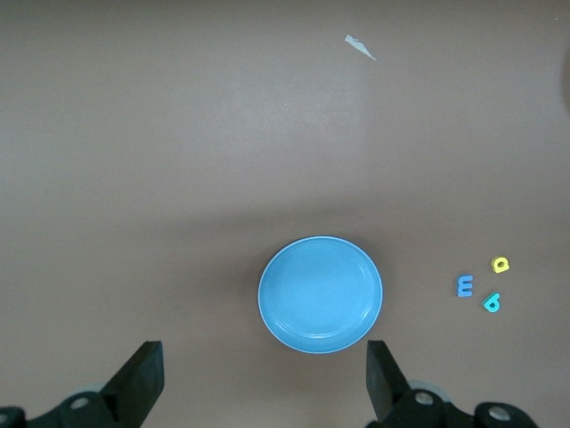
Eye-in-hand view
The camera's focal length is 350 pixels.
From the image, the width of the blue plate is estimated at 19.6 cm.
